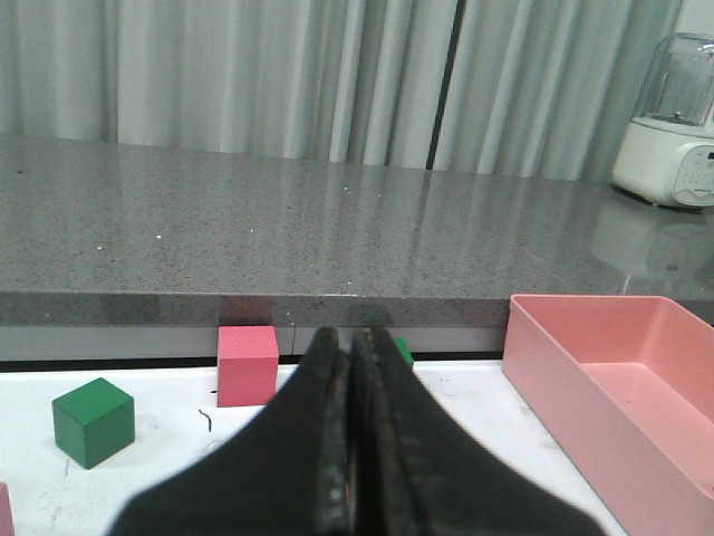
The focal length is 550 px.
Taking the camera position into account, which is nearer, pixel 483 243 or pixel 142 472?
pixel 142 472

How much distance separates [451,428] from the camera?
0.080m

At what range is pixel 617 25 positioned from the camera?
125.5 cm

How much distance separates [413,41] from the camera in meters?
1.183

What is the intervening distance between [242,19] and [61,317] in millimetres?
718

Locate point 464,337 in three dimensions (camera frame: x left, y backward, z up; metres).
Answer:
(-0.136, -0.698, -0.121)

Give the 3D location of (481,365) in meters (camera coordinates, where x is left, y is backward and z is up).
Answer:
(-0.159, -0.705, -0.157)

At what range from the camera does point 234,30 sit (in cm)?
106.3

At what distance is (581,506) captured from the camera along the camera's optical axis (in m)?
0.509

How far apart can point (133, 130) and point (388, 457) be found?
1168mm

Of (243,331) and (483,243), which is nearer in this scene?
(243,331)

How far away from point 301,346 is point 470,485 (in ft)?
1.958

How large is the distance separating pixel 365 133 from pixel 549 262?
0.577 m

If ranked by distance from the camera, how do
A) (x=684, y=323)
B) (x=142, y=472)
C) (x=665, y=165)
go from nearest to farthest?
(x=142, y=472) < (x=684, y=323) < (x=665, y=165)

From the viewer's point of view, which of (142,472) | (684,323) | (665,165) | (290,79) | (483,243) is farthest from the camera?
(665,165)

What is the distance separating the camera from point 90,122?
110.7 centimetres

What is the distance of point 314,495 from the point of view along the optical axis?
0.060 metres

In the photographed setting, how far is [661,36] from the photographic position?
51.55 inches

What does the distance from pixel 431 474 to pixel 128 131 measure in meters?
1.185

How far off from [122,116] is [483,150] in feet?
2.629

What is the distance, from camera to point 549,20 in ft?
4.049

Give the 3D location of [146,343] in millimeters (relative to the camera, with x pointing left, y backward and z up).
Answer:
(233, -607, -111)

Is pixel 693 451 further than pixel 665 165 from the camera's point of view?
No
